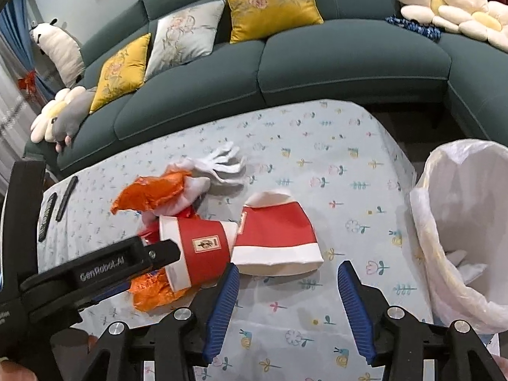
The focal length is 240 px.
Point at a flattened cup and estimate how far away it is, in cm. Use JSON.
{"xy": [277, 234], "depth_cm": 23.4}
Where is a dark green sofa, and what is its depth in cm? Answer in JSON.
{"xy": [324, 65], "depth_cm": 64.4}
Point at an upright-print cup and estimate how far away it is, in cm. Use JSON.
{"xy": [199, 249], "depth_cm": 21.9}
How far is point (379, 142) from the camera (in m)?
0.314
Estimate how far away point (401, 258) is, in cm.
22.3
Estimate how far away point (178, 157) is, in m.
0.399
